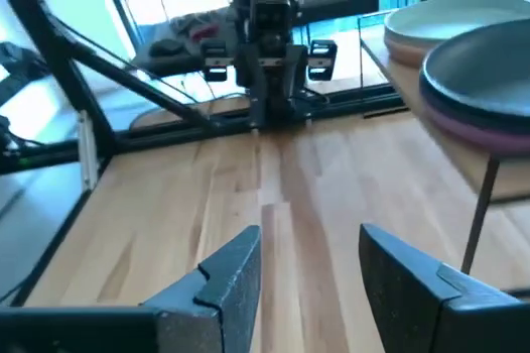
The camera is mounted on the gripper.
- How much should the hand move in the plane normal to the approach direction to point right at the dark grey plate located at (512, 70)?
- Right: 21.9 centimeters, up: 4.7 centimeters.
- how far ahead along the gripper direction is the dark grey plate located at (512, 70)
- 24.4 centimeters.
